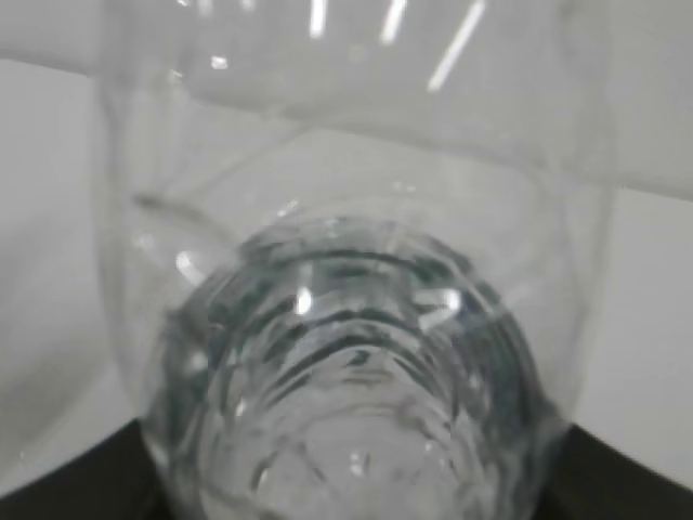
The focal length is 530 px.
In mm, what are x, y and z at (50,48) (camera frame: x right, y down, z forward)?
(-301, -194, 540)

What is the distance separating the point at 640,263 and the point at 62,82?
0.565 metres

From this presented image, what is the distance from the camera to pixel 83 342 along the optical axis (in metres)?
0.314

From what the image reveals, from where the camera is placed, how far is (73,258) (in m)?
0.367

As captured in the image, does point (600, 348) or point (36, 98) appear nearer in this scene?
point (600, 348)

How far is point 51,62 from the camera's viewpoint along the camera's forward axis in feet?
1.815

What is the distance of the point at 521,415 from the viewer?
8.5 cm

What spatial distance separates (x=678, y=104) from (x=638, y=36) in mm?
65

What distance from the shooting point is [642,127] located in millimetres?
422

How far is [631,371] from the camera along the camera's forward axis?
0.318 metres

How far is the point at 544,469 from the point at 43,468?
0.265m

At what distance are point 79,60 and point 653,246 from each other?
55.5 cm

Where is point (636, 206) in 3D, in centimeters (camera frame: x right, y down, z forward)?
(24.2, -2.9, 45.1)

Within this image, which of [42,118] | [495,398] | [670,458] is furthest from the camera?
[42,118]

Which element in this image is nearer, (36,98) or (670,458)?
(670,458)

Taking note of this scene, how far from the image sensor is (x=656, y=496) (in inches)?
2.41

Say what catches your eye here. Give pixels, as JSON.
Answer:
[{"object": "bottle", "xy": [357, 326]}]

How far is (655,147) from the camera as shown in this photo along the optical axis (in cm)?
43.0
